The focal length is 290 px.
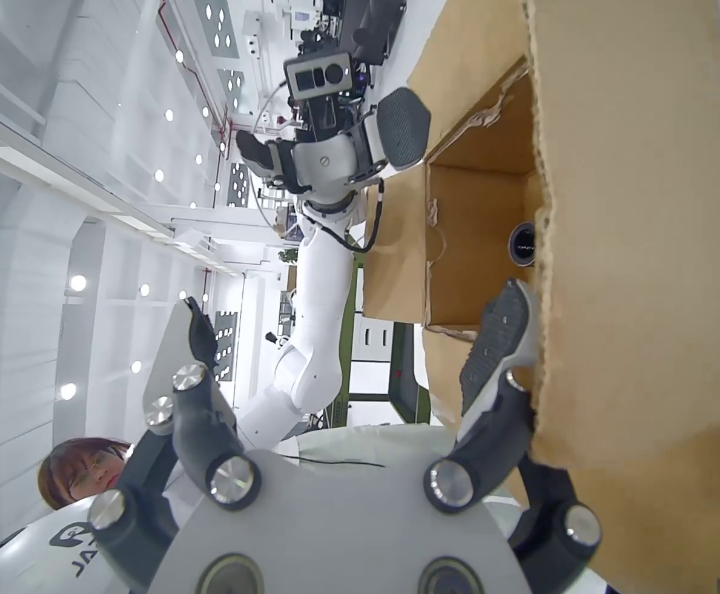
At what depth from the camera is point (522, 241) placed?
0.338m

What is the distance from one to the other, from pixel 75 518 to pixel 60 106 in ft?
17.012

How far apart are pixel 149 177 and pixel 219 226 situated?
5.203ft

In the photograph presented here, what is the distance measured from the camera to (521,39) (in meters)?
0.201

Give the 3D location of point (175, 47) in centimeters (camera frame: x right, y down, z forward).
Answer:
(-348.9, -470.6, 478.8)

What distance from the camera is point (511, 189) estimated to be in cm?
41.4

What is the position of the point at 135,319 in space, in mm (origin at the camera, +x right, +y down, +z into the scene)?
(-4240, 427, 5189)

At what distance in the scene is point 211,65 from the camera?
18.177ft

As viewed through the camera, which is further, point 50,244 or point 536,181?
point 50,244

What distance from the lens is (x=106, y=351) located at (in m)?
4.585

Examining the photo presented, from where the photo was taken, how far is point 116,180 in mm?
4242

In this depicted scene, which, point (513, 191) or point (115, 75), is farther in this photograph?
point (115, 75)

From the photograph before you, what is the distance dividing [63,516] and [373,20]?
3918mm

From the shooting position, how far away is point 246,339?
23.137 feet

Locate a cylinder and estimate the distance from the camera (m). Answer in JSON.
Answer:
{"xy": [521, 244], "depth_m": 0.339}

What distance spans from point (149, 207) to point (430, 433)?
6.340 meters

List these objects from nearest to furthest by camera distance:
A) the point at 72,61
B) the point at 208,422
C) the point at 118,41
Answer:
the point at 208,422 < the point at 72,61 < the point at 118,41

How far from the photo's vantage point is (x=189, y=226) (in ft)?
19.970
